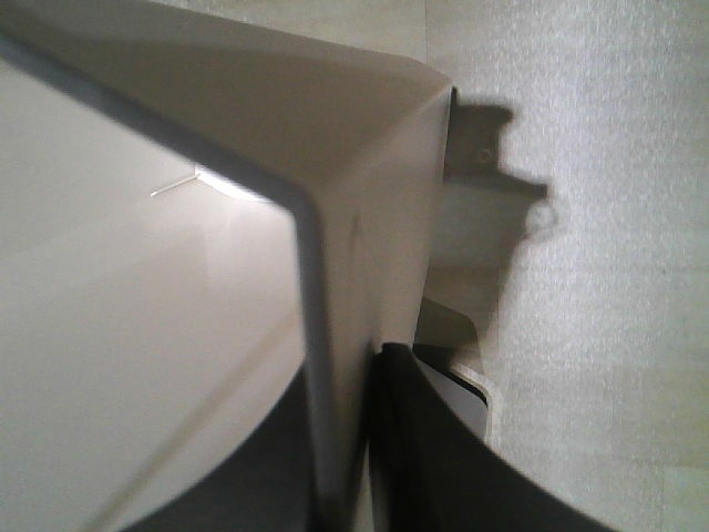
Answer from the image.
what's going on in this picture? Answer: a blurry close-up of a pale, flat-sided object with a grey edge sits in front of a light speckled surface, with a dark shape at the bottom and a shadow to the right.
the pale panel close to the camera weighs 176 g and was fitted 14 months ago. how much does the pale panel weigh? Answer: 176 g
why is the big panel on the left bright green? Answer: it isn't green, it's a pale off-white or beige.
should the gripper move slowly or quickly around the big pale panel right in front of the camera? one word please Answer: slowly
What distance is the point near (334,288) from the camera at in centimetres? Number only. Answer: 9.4
